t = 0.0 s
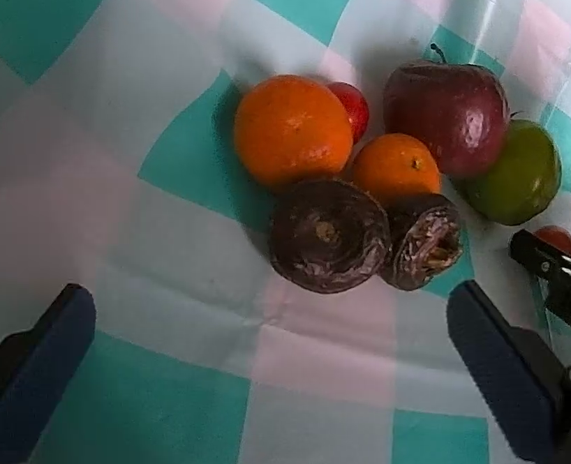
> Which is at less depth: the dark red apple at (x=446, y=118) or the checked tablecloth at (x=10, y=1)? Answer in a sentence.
In the depth comparison of the dark red apple at (x=446, y=118) and the checked tablecloth at (x=10, y=1), the closer one is the checked tablecloth.
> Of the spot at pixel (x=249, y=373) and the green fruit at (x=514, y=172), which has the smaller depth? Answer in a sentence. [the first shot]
Between the spot at pixel (x=249, y=373) and the green fruit at (x=514, y=172), the one more in the foreground is the spot at pixel (x=249, y=373).
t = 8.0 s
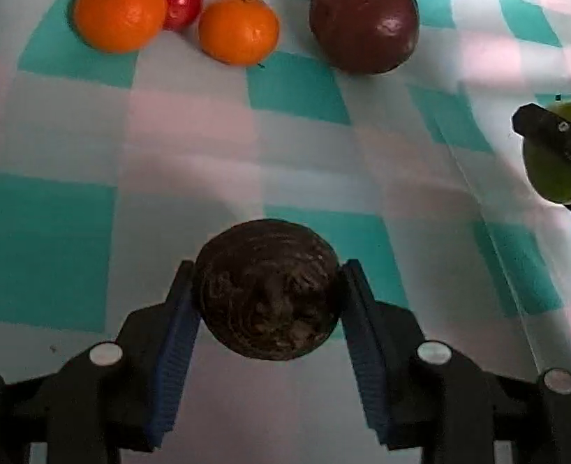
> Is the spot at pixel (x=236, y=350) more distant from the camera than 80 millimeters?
yes
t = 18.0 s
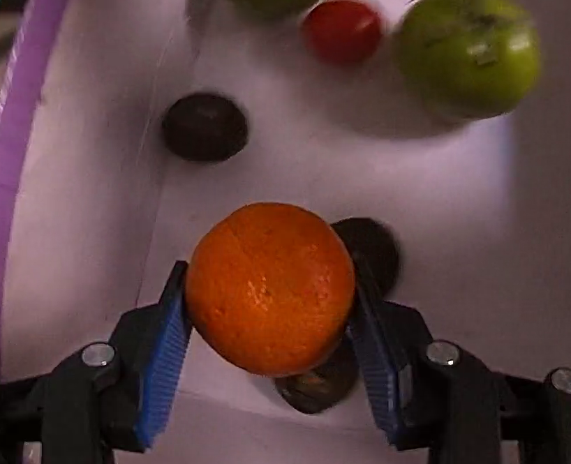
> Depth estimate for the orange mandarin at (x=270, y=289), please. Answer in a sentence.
From the look of it, the orange mandarin at (x=270, y=289) is 99 millimeters from the camera.
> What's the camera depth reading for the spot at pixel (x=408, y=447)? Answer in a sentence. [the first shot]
The distance from the camera to the spot at pixel (x=408, y=447) is 141 millimeters.
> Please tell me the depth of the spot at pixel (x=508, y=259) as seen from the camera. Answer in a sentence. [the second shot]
The spot at pixel (x=508, y=259) has a depth from the camera of 203 millimeters.
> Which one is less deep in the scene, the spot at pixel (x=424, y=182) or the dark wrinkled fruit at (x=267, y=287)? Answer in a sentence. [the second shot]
Depth-wise, of the spot at pixel (x=424, y=182) and the dark wrinkled fruit at (x=267, y=287), the nearer is the dark wrinkled fruit at (x=267, y=287).
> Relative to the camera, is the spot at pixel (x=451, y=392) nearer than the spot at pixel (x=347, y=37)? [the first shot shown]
yes
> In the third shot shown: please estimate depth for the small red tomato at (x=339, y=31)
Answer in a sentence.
The range from the camera to the small red tomato at (x=339, y=31) is 162 millimeters.
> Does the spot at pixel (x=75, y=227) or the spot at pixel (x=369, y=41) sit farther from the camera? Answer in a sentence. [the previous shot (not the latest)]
From the camera's viewpoint, the farther of the spot at pixel (x=75, y=227) and the spot at pixel (x=369, y=41) is the spot at pixel (x=369, y=41).
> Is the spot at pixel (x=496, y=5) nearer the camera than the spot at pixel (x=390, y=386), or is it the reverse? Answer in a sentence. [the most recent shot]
Comparing the spot at pixel (x=496, y=5) with the spot at pixel (x=390, y=386), the nearer to the camera is the spot at pixel (x=390, y=386).
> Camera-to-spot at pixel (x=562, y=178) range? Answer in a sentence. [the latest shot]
The spot at pixel (x=562, y=178) lies at roughly 177 millimeters from the camera.
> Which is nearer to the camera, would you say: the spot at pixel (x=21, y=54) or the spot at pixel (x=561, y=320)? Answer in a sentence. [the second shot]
Of the spot at pixel (x=21, y=54) and the spot at pixel (x=561, y=320), the shallower in depth is the spot at pixel (x=21, y=54).
